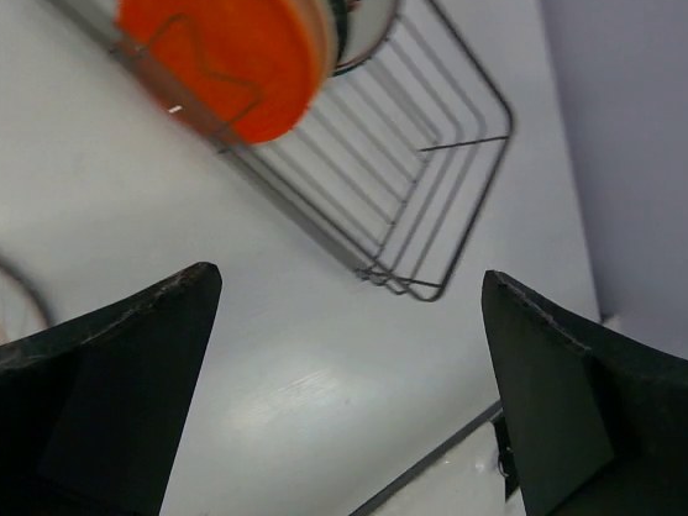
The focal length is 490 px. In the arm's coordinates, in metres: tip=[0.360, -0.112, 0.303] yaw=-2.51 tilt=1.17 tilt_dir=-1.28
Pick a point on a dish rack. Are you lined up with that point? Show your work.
Dish rack: pixel (384, 173)
Where the gripper would land if it went straight down: (125, 292)
Gap right in the image ≈ 0.262 m
Gap up in the image ≈ 0.142 m
Image right, in the arm's axes = (cos(yaw), sin(yaw)) = (cos(-2.51), sin(-2.51)) = (-0.807, -0.590)
Image up, in the arm's axes = (-sin(yaw), cos(yaw)) = (0.590, -0.807)
Move = gap right × image right + gap up × image up = 0.262 × (-0.807, -0.590) + 0.142 × (0.590, -0.807) = (-0.128, -0.269) m
Target = tip + move = (0.360, -0.112) + (-0.128, -0.269) = (0.232, -0.381) m
Distance to move = √((-0.128)² + (-0.269)²) = 0.298 m
Lined up (within 0.02 m)? 0.298 ≥ 0.02, so no
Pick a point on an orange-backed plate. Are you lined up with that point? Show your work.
Orange-backed plate: pixel (211, 19)
Where the gripper would land if it went straight down: (125, 292)
Gap right in the image ≈ 0.017 m
Gap up in the image ≈ 0.187 m
Image right, in the arm's axes = (cos(yaw), sin(yaw)) = (cos(-2.51), sin(-2.51)) = (-0.807, -0.590)
Image up, in the arm's axes = (-sin(yaw), cos(yaw)) = (0.590, -0.807)
Move = gap right × image right + gap up × image up = 0.017 × (-0.807, -0.590) + 0.187 × (0.590, -0.807) = (0.097, -0.161) m
Target = tip + move = (0.360, -0.112) + (0.097, -0.161) = (0.457, -0.273) m
Distance to move = √(0.097² + (-0.161)²) = 0.188 m
Lined up (within 0.02 m)? 0.188 ≥ 0.02, so no
